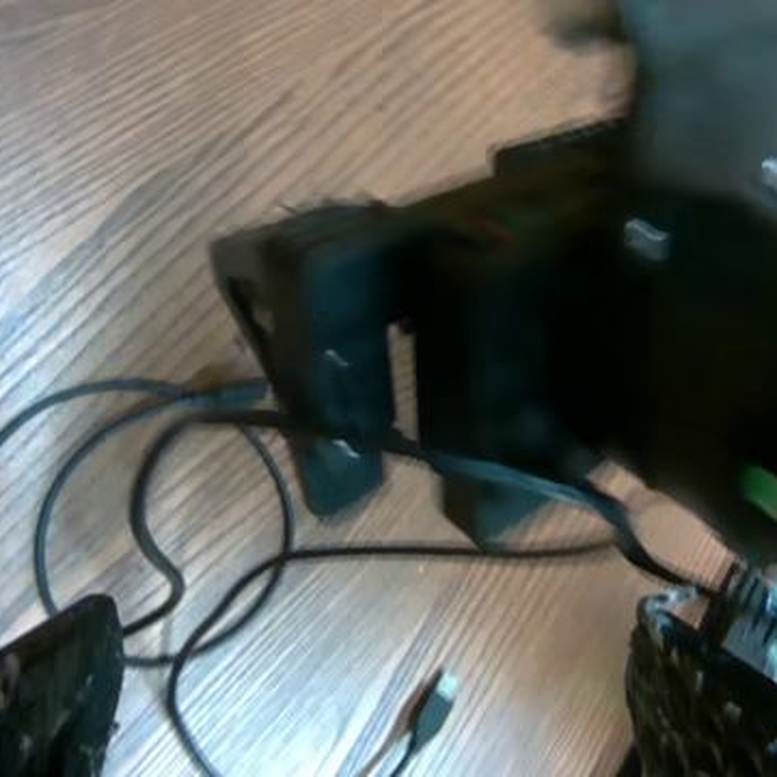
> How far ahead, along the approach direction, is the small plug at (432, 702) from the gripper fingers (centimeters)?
21.5 cm.
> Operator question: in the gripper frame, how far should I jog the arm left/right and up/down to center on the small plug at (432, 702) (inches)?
Right by 1.1 in; down by 10.7 in.
